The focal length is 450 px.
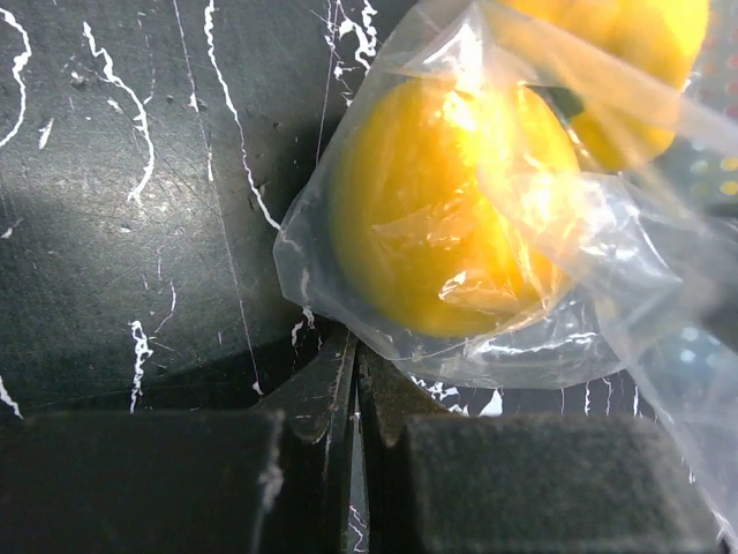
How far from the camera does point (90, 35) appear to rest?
0.338ft

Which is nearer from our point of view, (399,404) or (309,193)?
(399,404)

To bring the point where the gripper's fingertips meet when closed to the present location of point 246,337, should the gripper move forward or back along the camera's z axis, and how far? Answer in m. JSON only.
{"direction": "back", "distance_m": 0.019}

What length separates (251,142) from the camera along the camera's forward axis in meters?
0.128

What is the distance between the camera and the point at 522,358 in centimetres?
13.2

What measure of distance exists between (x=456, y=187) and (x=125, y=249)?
8.1cm

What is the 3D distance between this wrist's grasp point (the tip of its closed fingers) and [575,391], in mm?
162

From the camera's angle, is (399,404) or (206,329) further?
(206,329)

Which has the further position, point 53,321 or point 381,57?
point 381,57

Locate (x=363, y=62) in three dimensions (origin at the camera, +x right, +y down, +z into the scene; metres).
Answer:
(0.001, -0.072, 0.149)

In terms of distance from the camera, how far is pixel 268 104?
13.0 centimetres

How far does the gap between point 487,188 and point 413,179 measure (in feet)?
0.057

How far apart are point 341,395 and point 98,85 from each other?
91mm

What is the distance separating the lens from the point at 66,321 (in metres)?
0.104

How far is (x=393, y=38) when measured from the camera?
15.1 centimetres

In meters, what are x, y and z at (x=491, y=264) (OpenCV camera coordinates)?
(0.031, -0.004, 0.108)

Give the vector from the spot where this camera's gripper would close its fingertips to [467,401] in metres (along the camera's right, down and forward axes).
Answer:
(0.047, 0.032, 0.042)

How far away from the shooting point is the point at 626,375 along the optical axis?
28.6 centimetres

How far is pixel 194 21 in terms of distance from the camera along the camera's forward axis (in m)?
0.117

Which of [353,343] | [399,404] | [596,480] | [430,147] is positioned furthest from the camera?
[353,343]

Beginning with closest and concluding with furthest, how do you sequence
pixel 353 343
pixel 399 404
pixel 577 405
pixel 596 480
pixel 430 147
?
pixel 596 480, pixel 399 404, pixel 430 147, pixel 353 343, pixel 577 405

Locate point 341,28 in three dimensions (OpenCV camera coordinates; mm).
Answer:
(-6, -80, 143)

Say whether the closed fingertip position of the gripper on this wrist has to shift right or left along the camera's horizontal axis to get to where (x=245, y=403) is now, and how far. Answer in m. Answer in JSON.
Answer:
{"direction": "left", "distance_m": 0.032}

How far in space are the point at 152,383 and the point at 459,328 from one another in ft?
0.264

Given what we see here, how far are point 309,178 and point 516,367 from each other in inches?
3.33

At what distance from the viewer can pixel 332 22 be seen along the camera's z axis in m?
0.141
